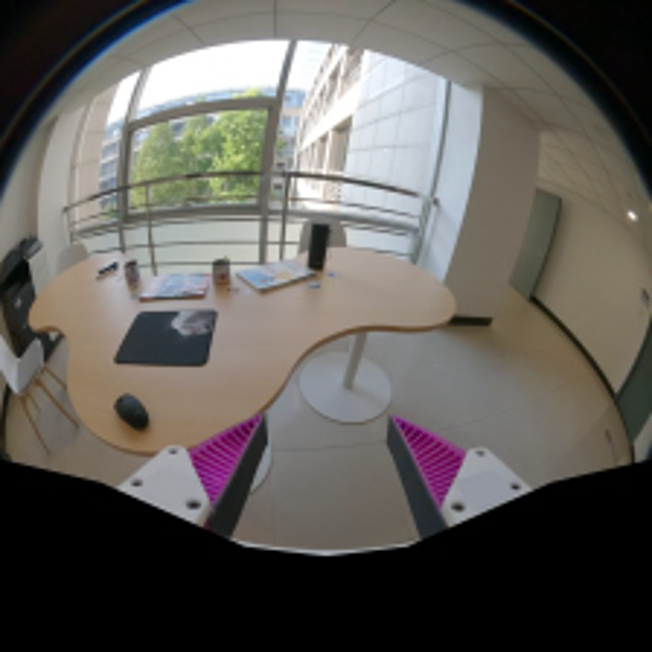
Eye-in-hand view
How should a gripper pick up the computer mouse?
Grip it gently by its two sides and lift it straight up, without pressing on its buttons.
How far from the camera would you say the mug at [222, 272] is (metres)? Answer in JSON.
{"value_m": 0.88}
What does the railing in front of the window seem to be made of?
Metal
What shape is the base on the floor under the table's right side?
It is a flat, round disc.
